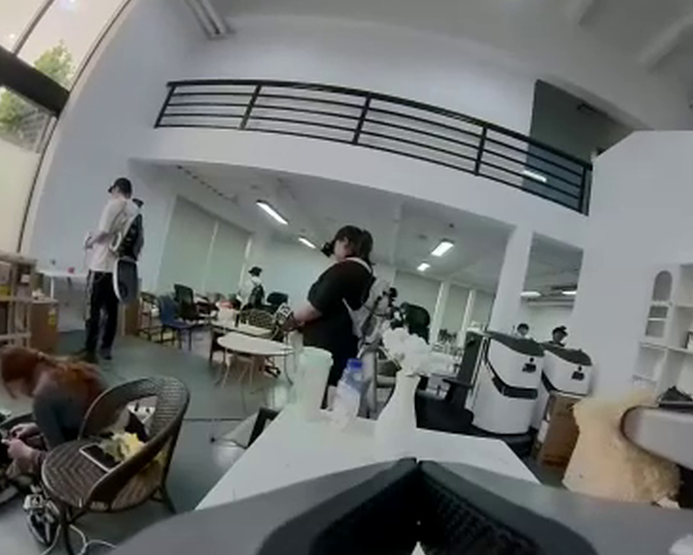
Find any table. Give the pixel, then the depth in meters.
(292,461), 0.52 m

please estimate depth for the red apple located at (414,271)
Can't see any red apple.

